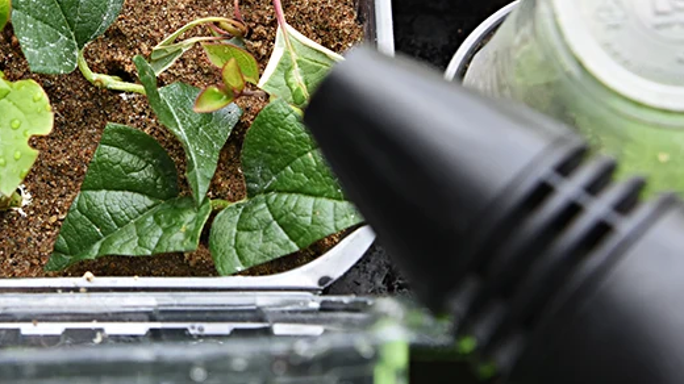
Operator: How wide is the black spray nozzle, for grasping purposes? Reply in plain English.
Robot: 3.3 centimetres or so.
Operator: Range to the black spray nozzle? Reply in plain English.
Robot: About 29.4 centimetres.
